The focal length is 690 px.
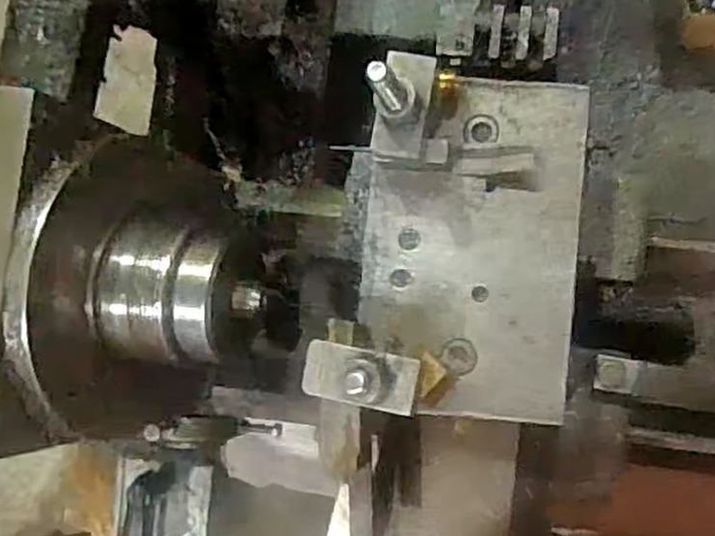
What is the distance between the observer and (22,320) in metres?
0.31

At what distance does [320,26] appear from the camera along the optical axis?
61.4 cm

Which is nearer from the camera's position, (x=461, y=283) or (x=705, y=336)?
(x=461, y=283)

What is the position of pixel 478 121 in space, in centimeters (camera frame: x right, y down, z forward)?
(6.6, -7.7, 36.2)

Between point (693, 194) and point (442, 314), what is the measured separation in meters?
0.28

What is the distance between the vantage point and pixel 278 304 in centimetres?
50.5

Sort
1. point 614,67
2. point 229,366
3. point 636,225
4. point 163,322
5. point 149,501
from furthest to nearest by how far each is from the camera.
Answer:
point 149,501, point 614,67, point 229,366, point 636,225, point 163,322

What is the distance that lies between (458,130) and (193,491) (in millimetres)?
449

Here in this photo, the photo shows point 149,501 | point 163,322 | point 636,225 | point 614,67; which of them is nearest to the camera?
point 163,322

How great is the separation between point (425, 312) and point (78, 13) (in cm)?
34.0

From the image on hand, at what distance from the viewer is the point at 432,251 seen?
1.193 ft

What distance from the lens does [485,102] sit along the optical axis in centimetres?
36.2

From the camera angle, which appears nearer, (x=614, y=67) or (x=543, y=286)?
(x=543, y=286)

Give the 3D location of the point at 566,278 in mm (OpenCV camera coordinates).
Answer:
(108, 5, 340)

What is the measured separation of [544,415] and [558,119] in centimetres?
15.2

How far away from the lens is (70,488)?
1491 mm

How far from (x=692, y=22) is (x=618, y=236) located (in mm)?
209

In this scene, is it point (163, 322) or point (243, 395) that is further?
point (243, 395)

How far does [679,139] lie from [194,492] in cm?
52.1

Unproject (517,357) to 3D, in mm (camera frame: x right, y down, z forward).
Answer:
(83, 46, 346)

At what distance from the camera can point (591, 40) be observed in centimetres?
53.5

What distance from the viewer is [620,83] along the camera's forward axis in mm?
530

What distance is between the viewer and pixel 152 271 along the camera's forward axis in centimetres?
34.1
